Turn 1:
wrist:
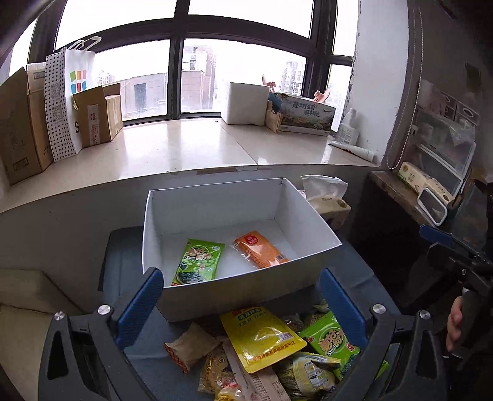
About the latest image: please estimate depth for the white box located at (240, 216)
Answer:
Roughly 43.3 cm.
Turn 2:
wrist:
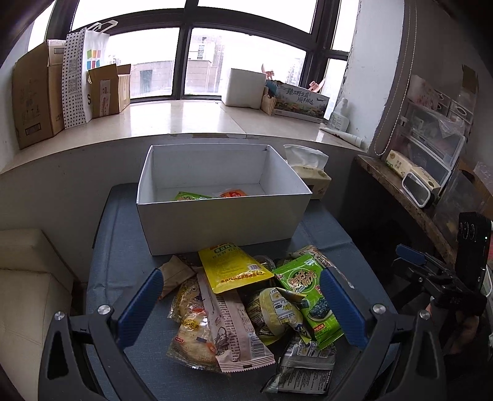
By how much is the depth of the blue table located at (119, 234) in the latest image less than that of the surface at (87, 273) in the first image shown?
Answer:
10.8 cm.
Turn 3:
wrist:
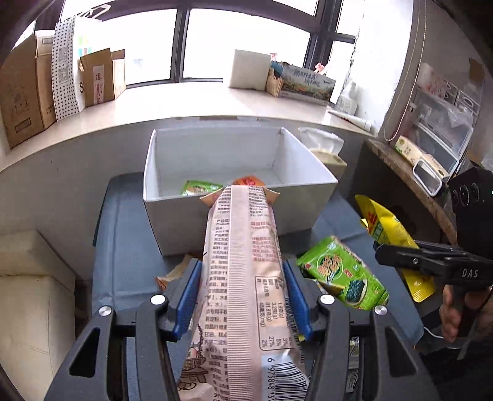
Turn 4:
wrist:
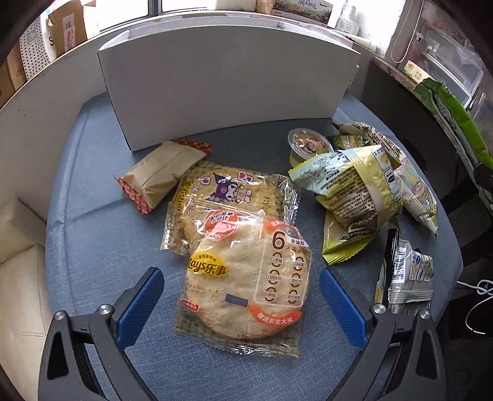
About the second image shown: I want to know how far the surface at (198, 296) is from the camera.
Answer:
Roughly 25.5 cm.
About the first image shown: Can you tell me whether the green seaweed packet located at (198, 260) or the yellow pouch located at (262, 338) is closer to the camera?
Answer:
The yellow pouch.
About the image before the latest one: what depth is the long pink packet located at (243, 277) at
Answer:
Roughly 8.7 cm.
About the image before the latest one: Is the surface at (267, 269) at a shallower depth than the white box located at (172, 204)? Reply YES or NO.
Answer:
YES.
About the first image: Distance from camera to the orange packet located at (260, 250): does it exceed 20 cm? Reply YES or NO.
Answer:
YES.
